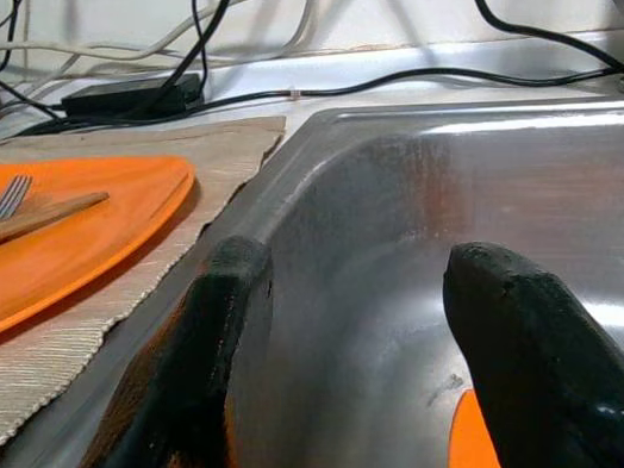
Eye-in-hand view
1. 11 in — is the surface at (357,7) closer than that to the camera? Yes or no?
no
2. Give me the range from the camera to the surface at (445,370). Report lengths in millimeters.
377 mm
